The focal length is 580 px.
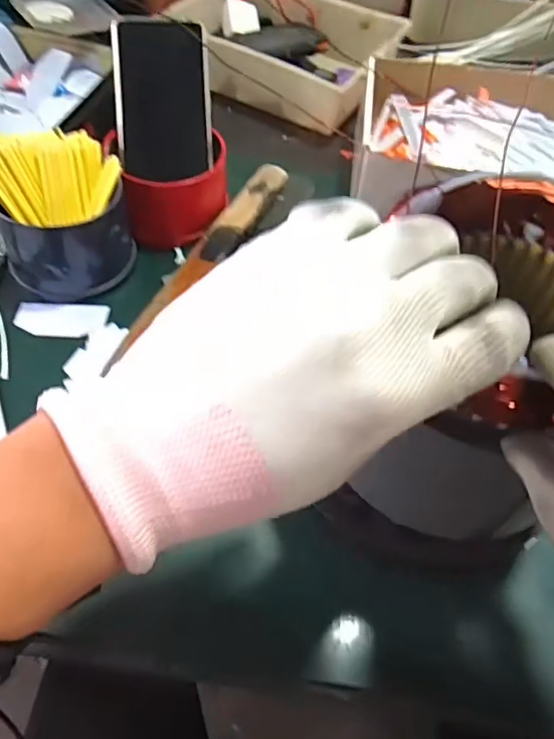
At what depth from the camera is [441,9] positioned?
0.73m

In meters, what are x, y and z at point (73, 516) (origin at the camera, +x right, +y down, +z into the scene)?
(-0.059, 0.043, 0.170)

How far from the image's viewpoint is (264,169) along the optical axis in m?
0.55

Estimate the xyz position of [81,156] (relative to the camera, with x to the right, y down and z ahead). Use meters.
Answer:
(-0.152, -0.167, 0.454)

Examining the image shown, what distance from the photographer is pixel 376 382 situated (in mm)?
173

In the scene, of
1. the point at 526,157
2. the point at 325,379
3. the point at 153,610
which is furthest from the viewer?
the point at 526,157

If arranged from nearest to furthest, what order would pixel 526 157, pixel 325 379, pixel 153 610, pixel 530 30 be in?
pixel 325 379
pixel 153 610
pixel 526 157
pixel 530 30

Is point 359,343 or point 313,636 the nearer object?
point 359,343

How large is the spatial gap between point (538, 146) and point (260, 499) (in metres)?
0.51

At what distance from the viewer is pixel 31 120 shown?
0.57m

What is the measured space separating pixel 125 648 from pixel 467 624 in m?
0.19

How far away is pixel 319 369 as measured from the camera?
0.17 m

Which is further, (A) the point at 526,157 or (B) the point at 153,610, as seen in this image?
(A) the point at 526,157

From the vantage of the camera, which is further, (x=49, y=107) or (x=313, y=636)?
(x=49, y=107)

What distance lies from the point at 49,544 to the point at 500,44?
0.79 meters

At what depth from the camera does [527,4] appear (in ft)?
2.31

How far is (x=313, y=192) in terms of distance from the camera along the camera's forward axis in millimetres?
571

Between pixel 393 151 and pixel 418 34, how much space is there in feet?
1.05

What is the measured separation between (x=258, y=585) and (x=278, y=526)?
3.6cm

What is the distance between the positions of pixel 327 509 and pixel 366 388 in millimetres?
206

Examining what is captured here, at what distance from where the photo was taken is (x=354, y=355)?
172 millimetres

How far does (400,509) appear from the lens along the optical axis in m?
0.33

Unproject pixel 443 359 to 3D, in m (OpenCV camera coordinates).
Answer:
(0.052, -0.003, 0.183)
